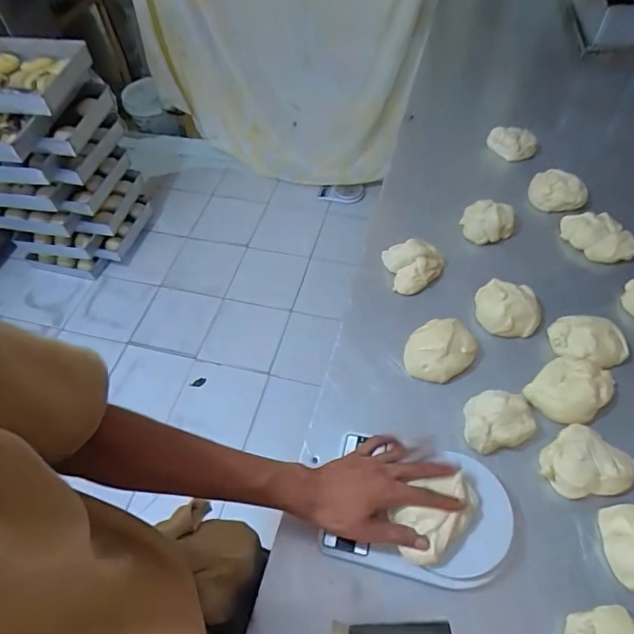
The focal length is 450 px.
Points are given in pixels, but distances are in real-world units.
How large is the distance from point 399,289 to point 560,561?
1.411 feet

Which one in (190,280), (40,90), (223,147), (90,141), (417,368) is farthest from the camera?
(223,147)

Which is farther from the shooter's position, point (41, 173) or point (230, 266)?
point (230, 266)

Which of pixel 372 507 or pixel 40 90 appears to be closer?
pixel 372 507

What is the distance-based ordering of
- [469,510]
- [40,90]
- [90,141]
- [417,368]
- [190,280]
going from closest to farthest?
[469,510] → [417,368] → [40,90] → [90,141] → [190,280]

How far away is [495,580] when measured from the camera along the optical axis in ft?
1.649

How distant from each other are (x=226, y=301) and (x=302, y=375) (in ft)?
1.601

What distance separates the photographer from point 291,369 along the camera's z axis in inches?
69.37

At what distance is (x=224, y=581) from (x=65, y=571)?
219 mm

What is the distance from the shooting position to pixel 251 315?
6.350 feet

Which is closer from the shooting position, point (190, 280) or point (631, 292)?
point (631, 292)

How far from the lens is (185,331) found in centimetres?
185.6

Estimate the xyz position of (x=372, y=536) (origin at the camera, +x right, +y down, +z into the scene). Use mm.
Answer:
(61, 238, 489)

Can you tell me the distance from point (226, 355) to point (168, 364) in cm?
22.6

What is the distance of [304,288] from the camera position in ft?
6.661

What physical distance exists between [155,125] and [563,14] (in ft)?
6.836

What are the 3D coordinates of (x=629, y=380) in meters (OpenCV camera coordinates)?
(0.457, 0.093, 0.660)

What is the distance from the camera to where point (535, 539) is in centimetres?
55.1

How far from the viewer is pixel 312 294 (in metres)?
2.024

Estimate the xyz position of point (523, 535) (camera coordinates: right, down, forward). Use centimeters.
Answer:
(25.5, 26.9, 55.6)

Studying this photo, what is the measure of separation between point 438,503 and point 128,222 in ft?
6.482

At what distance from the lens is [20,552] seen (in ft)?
0.795

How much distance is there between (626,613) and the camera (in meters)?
0.480
